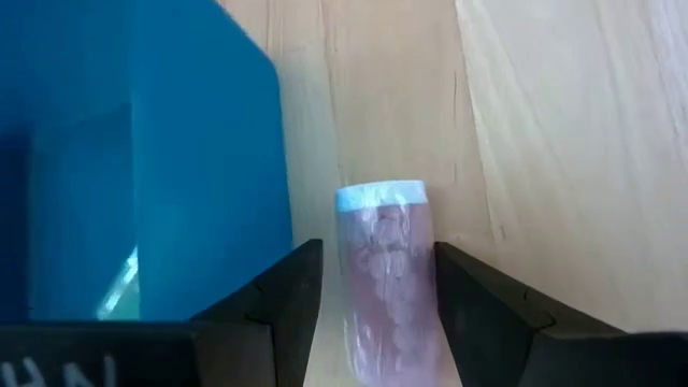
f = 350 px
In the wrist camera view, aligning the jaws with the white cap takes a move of 0.3 cm to the right and 2.4 cm up.
